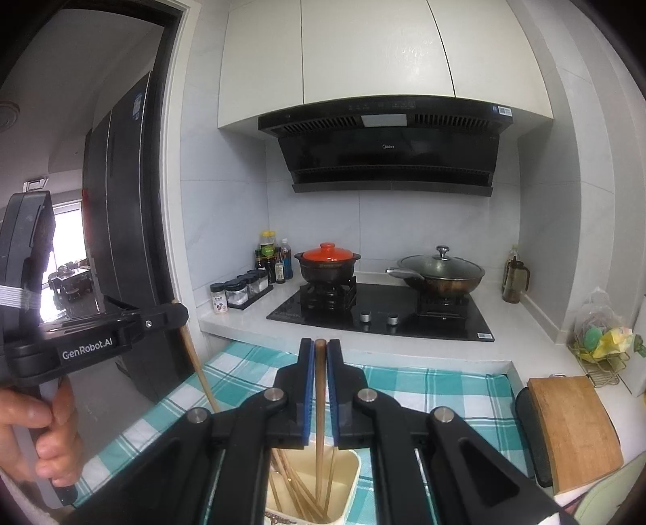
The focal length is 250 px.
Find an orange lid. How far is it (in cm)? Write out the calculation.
Pixel: (321, 254)
Edges: (305, 252), (352, 252)
Apparent size = 352 - 305 = 47 px
Physical size ≈ 17.6 cm
Depth = focal length · physical size / apparent size = 250 · 17.6 / 47 = 93.6 cm
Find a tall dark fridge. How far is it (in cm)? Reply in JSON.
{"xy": [122, 232], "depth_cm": 81.7}
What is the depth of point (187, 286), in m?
0.767
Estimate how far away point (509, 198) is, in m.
0.817
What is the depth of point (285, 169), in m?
1.143
